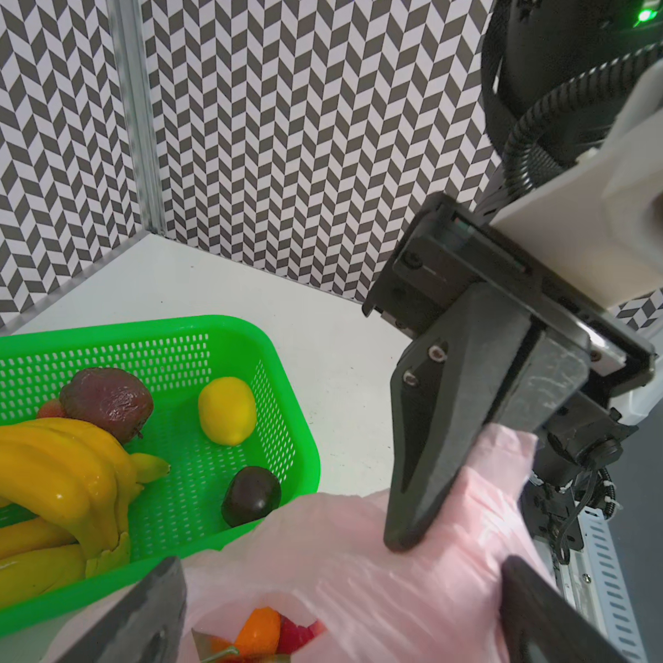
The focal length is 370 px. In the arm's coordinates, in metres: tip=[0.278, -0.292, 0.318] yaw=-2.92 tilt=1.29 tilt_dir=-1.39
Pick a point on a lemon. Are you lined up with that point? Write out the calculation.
Lemon: pixel (226, 410)
Spot straight below the gripper: (329, 582)
Error right in the image ≈ -0.080 m
Error up in the image ≈ 0.237 m
Image right, in the arm's axes = (cos(yaw), sin(yaw)) = (cos(-2.92), sin(-2.92)) = (-0.976, -0.220)
Image up, in the arm's axes = (-sin(yaw), cos(yaw)) = (0.220, -0.976)
Move = error right * image right + error up * image up = -0.080 * (-0.976, -0.220) + 0.237 * (0.220, -0.976) = (0.130, -0.214) m
Goal = tip + move = (0.278, -0.292) + (0.130, -0.214) = (0.408, -0.506) m
Distance to move = sqrt(0.130^2 + (-0.214)^2) = 0.250 m
Lined up (within 0.02 m)? 0.250 >= 0.02, so no
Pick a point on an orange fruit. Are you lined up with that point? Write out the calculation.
Orange fruit: pixel (261, 626)
Spot straight below the gripper: (329, 582)
Error right in the image ≈ -0.017 m
Error up in the image ≈ 0.047 m (measured in the arm's xy plane; from this camera angle, the point appears below the landing spot)
Image right, in the arm's axes = (cos(yaw), sin(yaw)) = (cos(-2.92), sin(-2.92)) = (-0.976, -0.220)
Image up, in the arm's axes = (-sin(yaw), cos(yaw)) = (0.220, -0.976)
Move = error right * image right + error up * image up = -0.017 * (-0.976, -0.220) + 0.047 * (0.220, -0.976) = (0.027, -0.042) m
Goal = tip + move = (0.278, -0.292) + (0.027, -0.042) = (0.305, -0.334) m
Distance to move = sqrt(0.027^2 + (-0.042)^2) = 0.050 m
Lined up (within 0.02 m)? 0.050 >= 0.02, so no
